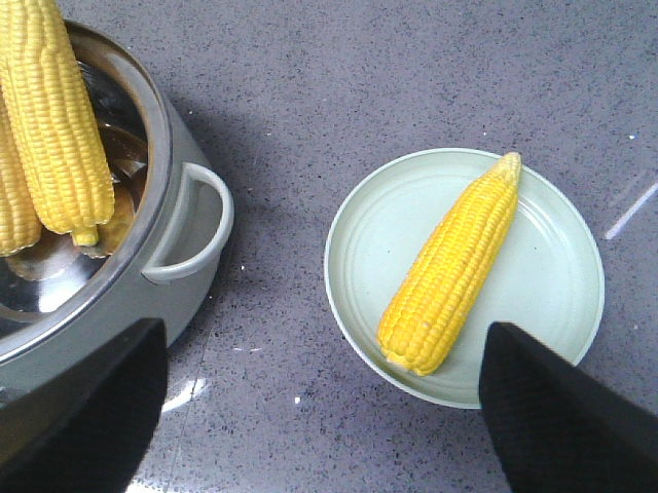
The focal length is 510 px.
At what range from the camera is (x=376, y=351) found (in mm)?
361

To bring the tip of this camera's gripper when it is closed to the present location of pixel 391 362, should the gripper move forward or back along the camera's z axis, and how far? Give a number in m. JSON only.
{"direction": "forward", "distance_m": 0.225}

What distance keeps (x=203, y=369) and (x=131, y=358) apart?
303 millimetres

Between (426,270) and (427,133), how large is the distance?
0.16 meters

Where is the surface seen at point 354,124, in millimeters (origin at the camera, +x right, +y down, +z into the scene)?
(22, -97, 467)

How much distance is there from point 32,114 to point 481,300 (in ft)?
1.08

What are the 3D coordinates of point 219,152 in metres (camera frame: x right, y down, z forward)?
(-0.099, -0.071, 0.460)

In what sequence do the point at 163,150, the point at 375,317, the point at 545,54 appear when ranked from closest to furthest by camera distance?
the point at 163,150 → the point at 375,317 → the point at 545,54

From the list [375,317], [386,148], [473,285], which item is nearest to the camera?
[473,285]

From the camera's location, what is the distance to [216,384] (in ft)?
1.25

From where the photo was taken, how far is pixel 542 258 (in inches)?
15.49

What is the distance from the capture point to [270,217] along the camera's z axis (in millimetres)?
433

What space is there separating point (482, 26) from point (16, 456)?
1.749 feet

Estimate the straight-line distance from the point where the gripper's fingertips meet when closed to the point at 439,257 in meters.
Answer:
0.25

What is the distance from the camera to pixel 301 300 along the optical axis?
402mm

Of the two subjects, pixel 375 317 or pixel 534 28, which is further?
pixel 534 28

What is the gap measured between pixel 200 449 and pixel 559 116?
40.2 centimetres

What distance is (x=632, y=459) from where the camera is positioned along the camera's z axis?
0.07 meters

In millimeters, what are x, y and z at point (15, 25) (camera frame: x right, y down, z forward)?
(-185, -122, 303)

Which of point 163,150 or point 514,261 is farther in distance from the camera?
point 514,261

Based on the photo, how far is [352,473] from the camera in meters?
0.35

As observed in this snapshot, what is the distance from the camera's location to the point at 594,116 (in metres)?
0.46

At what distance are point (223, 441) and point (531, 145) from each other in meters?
0.34

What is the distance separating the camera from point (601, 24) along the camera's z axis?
1.638 feet

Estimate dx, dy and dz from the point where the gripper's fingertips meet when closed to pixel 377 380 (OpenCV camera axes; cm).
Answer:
(3.5, 7.9, 25.3)

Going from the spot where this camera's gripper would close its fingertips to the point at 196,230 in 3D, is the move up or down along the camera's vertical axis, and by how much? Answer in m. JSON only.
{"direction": "up", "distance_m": 0.030}

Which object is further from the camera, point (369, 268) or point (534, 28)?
point (534, 28)
